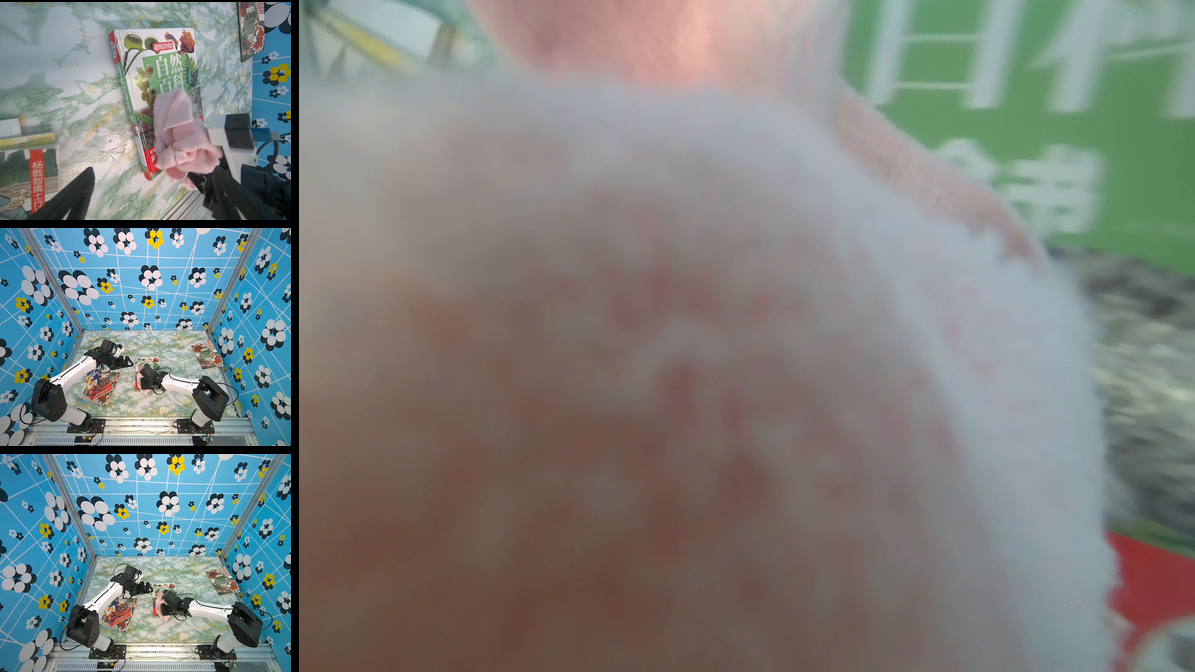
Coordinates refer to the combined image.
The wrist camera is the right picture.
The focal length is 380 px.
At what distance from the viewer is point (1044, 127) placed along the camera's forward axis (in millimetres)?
99

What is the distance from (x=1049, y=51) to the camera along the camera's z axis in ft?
0.32

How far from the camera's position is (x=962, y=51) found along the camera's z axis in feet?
0.34

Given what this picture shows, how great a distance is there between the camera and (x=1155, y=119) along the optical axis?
3.65 inches

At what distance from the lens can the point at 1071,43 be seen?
0.319 feet

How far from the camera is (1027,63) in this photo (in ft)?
0.33
